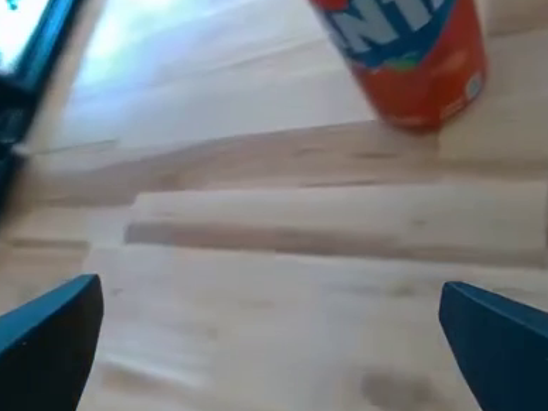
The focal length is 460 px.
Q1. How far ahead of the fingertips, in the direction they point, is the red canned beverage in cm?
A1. 10.6

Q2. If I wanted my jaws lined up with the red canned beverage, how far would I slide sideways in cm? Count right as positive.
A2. 5.2

